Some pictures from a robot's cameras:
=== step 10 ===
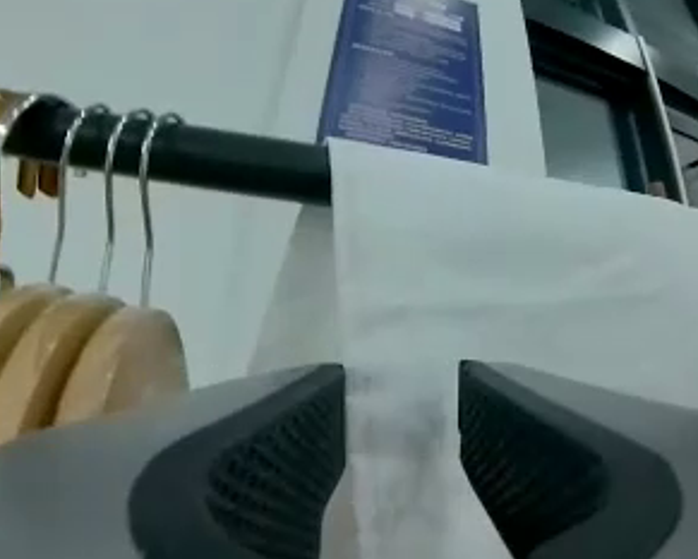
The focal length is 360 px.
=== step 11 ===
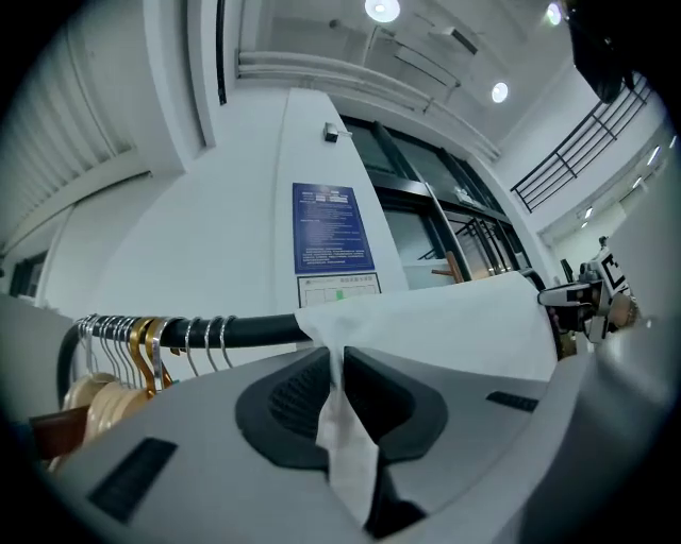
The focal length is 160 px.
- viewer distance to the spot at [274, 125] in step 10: 52 cm.
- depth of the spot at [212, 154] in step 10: 12 cm.
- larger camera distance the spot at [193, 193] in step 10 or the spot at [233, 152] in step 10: The spot at [193, 193] in step 10.
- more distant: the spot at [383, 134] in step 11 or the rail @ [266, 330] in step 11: The spot at [383, 134] in step 11.
